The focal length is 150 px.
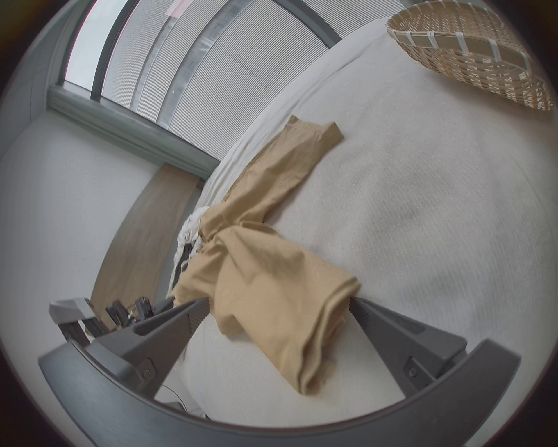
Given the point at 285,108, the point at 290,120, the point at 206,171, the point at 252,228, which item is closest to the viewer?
the point at 252,228

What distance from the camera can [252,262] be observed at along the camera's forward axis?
17.5cm

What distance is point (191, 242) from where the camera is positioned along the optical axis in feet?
1.90

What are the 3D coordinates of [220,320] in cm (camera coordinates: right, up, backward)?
(-7.5, -12.5, -17.0)

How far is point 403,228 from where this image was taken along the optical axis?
88mm

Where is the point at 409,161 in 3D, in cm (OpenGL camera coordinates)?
(11.1, 5.3, -9.6)

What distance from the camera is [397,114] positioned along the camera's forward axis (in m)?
0.12

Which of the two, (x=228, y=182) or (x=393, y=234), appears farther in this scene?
(x=228, y=182)

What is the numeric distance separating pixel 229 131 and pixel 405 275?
1.42 meters

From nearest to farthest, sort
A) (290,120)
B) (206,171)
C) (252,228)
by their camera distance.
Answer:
(252,228)
(290,120)
(206,171)

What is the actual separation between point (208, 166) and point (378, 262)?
1.50 metres

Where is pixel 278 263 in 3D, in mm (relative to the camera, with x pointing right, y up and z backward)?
(0, -35, -135)

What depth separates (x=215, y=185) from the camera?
828 mm

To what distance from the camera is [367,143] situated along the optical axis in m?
0.14

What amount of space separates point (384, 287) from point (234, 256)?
0.17 metres

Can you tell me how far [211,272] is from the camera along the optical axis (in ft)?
0.83

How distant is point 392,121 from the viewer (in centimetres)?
12.0

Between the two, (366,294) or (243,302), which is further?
(243,302)

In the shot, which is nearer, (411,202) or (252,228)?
(411,202)

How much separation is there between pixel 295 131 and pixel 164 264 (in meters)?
1.07

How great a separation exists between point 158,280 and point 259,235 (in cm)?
101.7

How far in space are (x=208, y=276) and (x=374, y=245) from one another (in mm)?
264

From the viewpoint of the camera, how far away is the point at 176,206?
1.09m
